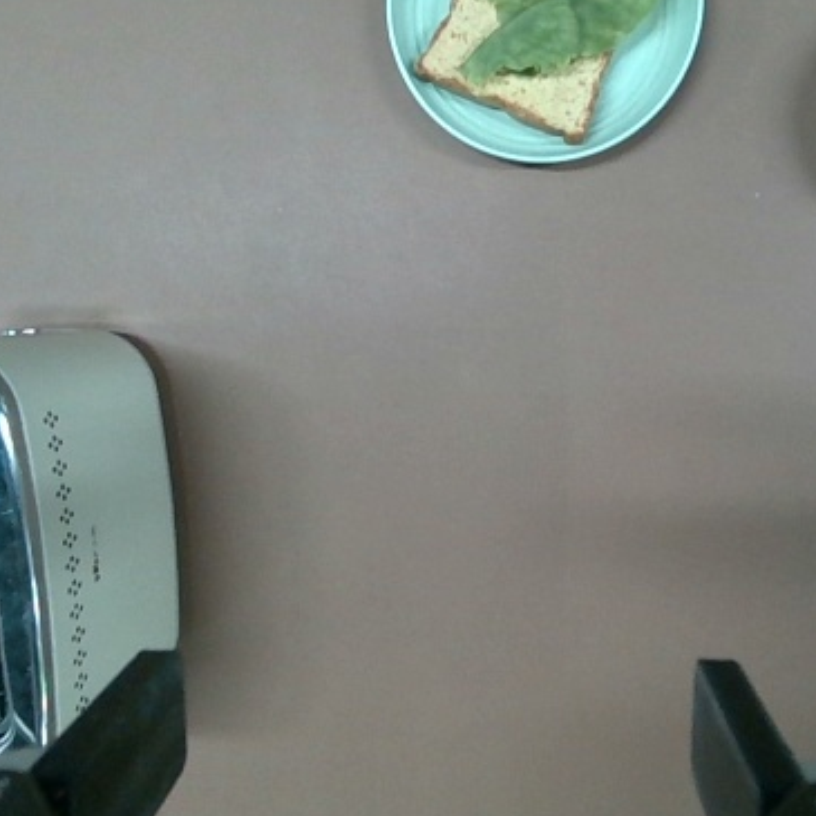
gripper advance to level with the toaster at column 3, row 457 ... 27.0 cm
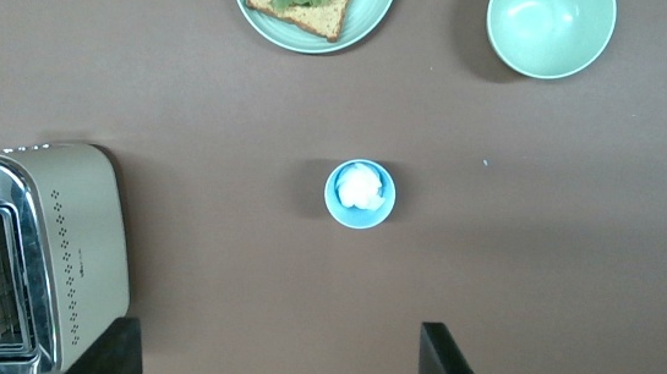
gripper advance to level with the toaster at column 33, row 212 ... 29.4 cm
